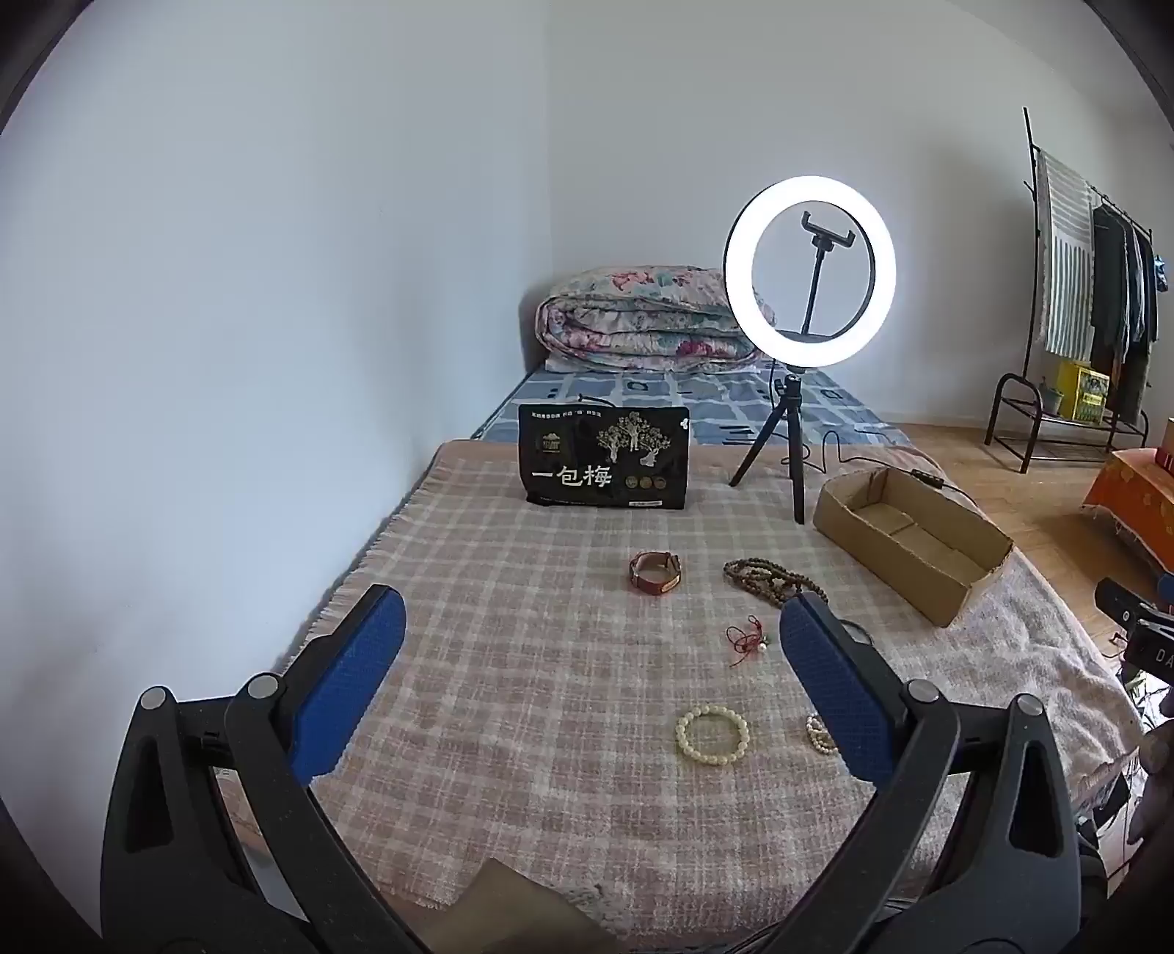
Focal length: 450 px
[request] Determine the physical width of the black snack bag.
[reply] 14.1cm.
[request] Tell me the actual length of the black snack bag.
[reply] 23.3cm.
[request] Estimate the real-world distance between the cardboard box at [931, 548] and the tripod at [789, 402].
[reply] 29.6cm.
